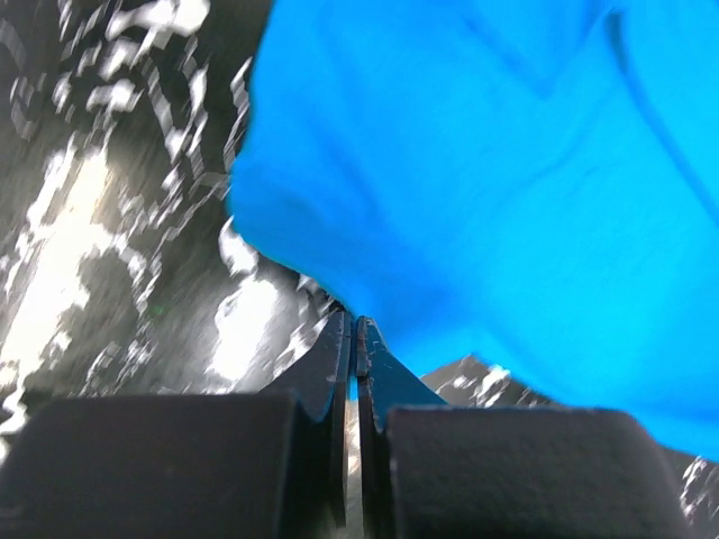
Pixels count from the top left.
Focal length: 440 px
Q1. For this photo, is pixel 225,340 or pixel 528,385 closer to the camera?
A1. pixel 225,340

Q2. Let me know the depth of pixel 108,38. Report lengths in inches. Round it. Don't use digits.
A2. nine inches

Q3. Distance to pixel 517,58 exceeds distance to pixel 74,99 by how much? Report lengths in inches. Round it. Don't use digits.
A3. three inches

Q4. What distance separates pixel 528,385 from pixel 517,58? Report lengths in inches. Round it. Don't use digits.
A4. ten inches

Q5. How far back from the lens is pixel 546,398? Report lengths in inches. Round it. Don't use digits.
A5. fifteen inches

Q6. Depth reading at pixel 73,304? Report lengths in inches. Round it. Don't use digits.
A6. nine inches

